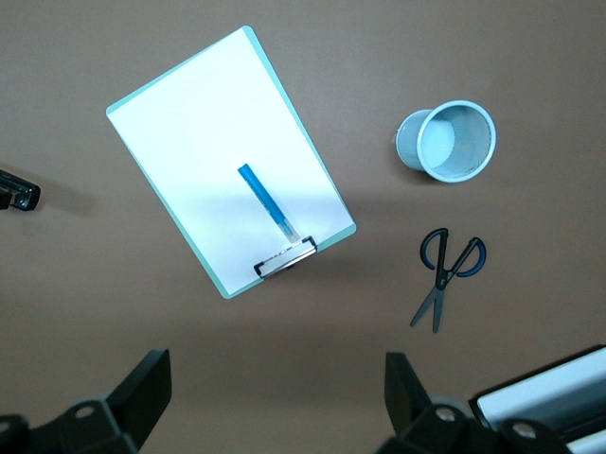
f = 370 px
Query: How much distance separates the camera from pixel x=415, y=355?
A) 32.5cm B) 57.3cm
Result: B)
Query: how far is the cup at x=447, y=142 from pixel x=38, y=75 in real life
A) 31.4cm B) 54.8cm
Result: B)
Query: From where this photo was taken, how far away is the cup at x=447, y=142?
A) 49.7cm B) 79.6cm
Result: A)
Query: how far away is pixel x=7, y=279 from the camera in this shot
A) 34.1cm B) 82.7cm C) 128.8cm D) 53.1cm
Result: D)
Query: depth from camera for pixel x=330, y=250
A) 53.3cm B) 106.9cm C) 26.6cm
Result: A)
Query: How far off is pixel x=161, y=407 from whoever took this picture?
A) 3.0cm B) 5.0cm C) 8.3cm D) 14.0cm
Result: D)
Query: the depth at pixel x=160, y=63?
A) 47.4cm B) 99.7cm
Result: A)
